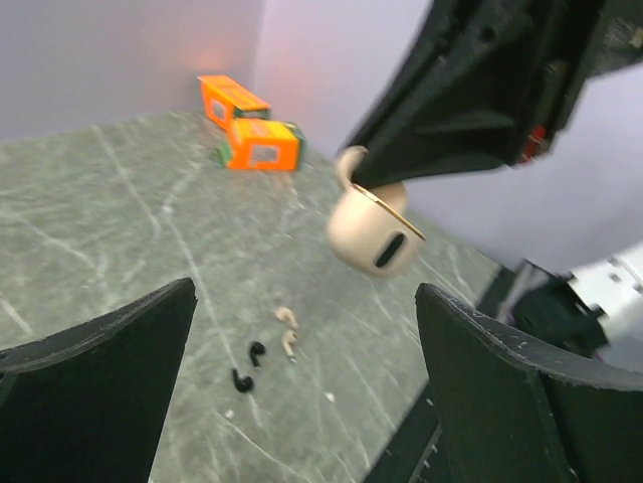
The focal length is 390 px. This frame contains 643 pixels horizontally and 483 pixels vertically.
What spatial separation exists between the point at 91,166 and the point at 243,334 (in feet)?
1.283

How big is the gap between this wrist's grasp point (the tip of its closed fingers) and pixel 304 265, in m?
0.418

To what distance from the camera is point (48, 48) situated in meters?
0.591

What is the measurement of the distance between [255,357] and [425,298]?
330 millimetres

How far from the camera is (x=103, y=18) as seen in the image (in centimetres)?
62.5

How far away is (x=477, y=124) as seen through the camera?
0.181 m

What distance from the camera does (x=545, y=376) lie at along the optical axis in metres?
0.066

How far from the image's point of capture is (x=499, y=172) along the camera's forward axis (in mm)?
677

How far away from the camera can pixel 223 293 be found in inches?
19.36

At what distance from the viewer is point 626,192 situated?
57.8 cm

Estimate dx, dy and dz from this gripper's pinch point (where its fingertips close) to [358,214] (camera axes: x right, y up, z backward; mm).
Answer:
(22, 30, -13)

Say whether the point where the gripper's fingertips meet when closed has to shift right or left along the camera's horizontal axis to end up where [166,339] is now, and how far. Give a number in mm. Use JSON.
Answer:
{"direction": "left", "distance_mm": 43}

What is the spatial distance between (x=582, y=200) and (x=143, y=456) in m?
0.700

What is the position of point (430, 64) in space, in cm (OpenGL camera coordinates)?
(4.9, 8.0, -17.5)

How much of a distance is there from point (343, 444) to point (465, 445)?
323mm

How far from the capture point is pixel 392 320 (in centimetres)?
52.7

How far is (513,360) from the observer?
3.07 inches

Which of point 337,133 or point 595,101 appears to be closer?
point 595,101

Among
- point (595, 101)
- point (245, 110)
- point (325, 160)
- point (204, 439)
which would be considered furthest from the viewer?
point (325, 160)

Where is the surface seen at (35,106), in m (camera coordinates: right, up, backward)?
(-0.455, 0.220, -0.622)

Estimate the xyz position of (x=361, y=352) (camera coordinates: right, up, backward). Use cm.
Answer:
(4.9, -13.1, -47.4)

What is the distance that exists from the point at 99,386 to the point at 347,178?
0.411ft

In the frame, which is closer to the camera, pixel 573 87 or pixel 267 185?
pixel 573 87

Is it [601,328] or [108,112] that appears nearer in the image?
[601,328]

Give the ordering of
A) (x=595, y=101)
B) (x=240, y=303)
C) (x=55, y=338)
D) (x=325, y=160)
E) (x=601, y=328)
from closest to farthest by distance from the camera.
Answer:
(x=55, y=338)
(x=601, y=328)
(x=240, y=303)
(x=595, y=101)
(x=325, y=160)

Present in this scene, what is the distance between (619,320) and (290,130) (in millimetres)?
576

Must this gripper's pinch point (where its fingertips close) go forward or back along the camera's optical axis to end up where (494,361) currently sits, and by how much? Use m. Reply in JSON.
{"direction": "back", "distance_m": 0.067}
